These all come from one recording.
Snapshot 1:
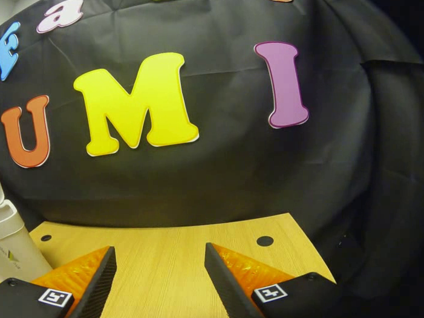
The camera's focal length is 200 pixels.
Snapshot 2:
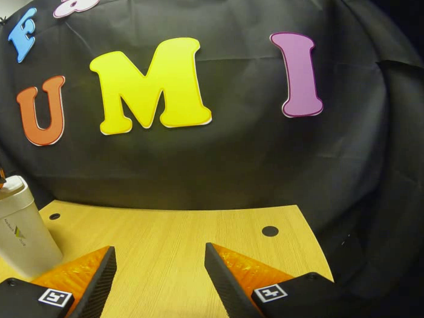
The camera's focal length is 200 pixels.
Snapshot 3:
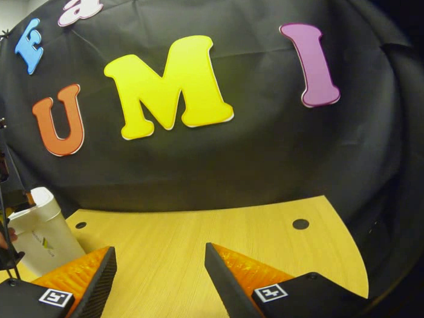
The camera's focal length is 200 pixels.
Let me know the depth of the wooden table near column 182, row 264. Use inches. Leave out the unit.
17.3
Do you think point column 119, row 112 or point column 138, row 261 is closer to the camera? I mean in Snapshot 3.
point column 138, row 261
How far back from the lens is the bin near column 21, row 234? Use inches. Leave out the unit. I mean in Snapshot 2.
9.9
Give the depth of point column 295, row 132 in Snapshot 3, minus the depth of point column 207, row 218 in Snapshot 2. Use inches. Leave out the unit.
-4.1
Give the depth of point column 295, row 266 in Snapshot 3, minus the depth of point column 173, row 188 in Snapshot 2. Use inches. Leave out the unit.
-10.4
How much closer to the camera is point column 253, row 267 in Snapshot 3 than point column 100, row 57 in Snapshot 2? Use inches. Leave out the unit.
14.0
